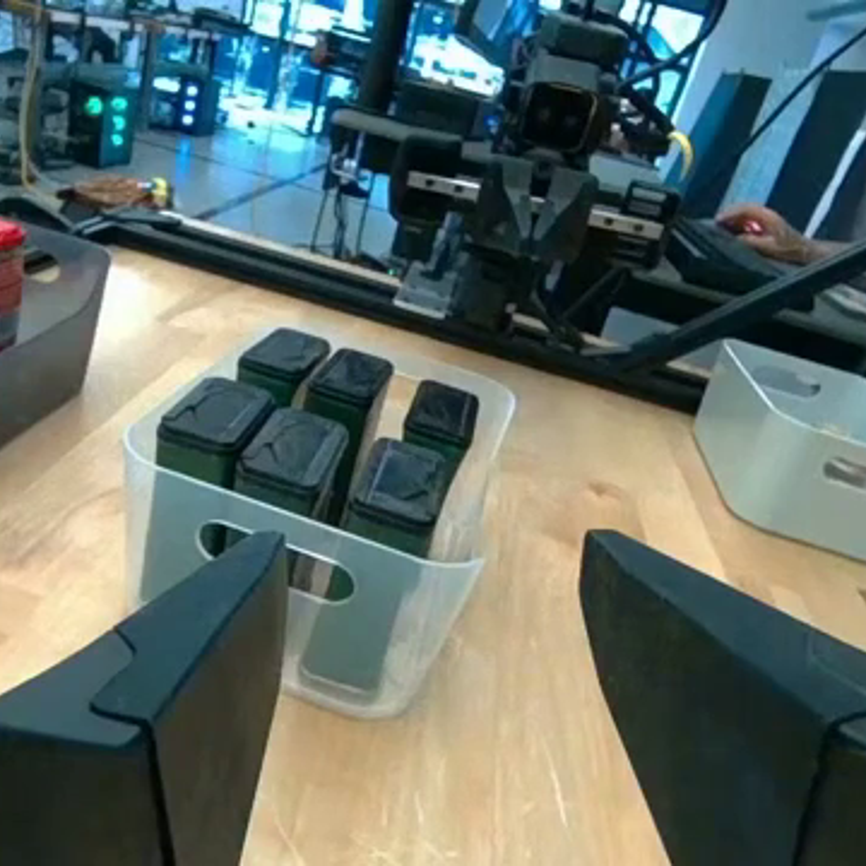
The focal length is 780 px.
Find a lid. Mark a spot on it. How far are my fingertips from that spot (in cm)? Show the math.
Where the fingertips would meet: at (427, 578), depth ≈ 11.0 cm
Lid: at (212, 422), depth ≈ 29.3 cm
Ahead = object depth − fingertip depth = 29.3 − 11.0 = 18.3 cm
Right of the fingertips ≈ -6.3 cm
Down from the fingertips ≈ -2.6 cm
Distance = √(ahead² + right² + down²) = √(18.3² + (-6.3)² + (-2.6)²) = 19.5 cm
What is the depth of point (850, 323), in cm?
95.8
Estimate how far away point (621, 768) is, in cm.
30.4
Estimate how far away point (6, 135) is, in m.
4.35
